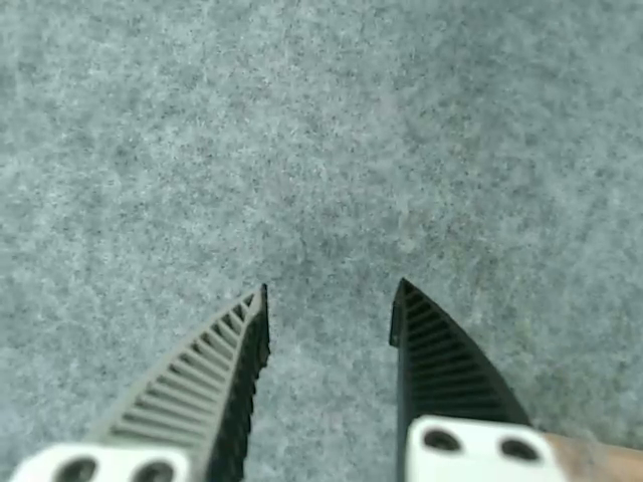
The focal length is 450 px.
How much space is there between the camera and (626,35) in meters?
0.167

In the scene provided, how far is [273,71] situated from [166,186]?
54 millimetres

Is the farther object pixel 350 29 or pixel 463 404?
pixel 350 29

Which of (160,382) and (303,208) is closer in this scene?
(160,382)

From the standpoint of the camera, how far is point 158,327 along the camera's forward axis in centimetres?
15.4

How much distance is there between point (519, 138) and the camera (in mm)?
164

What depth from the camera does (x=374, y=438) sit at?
159 mm

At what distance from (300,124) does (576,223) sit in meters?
0.105

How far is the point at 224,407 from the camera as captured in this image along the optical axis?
0.282ft

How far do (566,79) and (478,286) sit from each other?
82 mm

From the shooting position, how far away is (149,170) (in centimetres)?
15.5

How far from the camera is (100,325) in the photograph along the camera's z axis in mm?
154

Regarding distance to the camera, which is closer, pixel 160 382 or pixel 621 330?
pixel 160 382

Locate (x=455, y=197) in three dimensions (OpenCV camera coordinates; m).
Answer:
(0.048, -0.016, 0.162)

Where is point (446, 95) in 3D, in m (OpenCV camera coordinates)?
(0.045, -0.052, 0.162)

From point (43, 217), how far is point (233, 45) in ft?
0.284

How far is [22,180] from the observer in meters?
0.152

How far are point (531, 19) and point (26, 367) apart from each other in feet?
0.702

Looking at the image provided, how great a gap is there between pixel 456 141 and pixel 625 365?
0.102 meters

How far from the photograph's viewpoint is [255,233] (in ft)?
0.514

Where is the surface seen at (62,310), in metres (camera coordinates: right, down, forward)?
(-0.086, 0.023, 0.153)
